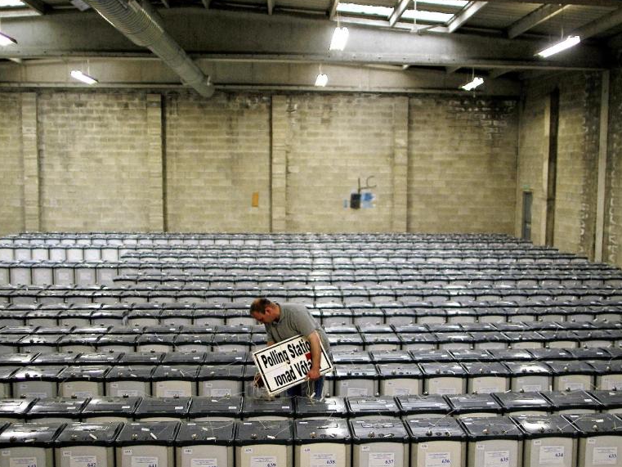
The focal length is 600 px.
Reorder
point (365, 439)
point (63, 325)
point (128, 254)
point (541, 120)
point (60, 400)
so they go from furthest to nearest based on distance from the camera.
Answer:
point (541, 120)
point (128, 254)
point (63, 325)
point (60, 400)
point (365, 439)

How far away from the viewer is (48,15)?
16.8 m

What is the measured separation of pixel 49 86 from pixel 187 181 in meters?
6.37

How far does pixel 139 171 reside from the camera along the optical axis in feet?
80.6

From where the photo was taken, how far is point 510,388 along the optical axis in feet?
22.1

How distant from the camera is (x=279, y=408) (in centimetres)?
543

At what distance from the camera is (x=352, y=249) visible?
17.8 meters

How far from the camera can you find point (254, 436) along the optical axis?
4.72 meters

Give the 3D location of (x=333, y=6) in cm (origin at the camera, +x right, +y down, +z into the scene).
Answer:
(63, -622, 1656)

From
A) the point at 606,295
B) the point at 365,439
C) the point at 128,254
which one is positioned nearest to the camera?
the point at 365,439

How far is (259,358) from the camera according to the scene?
571 cm

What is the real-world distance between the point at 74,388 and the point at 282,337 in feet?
7.85

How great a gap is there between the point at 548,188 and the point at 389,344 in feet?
52.1

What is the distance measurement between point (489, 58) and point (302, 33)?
18.2 ft

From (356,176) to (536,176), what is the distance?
7071 mm

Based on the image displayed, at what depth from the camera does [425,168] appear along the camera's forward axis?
975 inches

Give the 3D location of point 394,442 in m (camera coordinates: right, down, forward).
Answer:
(0.65, 1.63, 4.65)

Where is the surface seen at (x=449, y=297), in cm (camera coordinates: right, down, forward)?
(269, 124, 1156)

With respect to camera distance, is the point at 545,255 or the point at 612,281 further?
the point at 545,255

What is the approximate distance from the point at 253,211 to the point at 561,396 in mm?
19901

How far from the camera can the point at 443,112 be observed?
2459 cm
